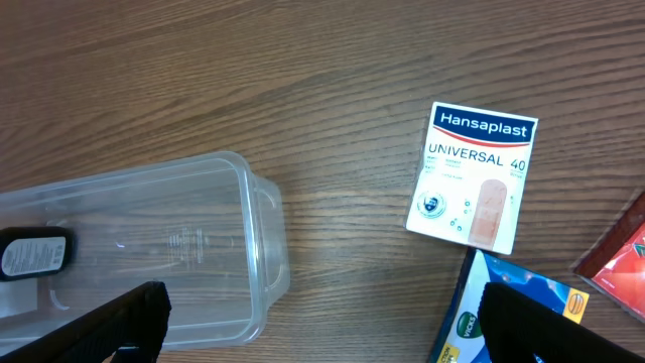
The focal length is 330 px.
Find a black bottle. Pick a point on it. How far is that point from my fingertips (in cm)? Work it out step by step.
Where the fingertips would meet: pixel (318, 300), depth ≈ 9.5 cm
Black bottle: pixel (36, 247), depth ≈ 32.4 cm
Forward = object depth − fingertip depth = 32.4 − 9.5 = 22.9 cm
Right of the fingertips ≈ -28.3 cm
Down from the fingertips ≈ 3.3 cm
Straight-line distance = √(forward² + right² + down²) = √(22.9² + (-28.3)² + 3.3²) = 36.6 cm
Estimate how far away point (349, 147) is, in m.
0.32
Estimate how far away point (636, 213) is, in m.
0.25
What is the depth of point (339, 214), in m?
0.31
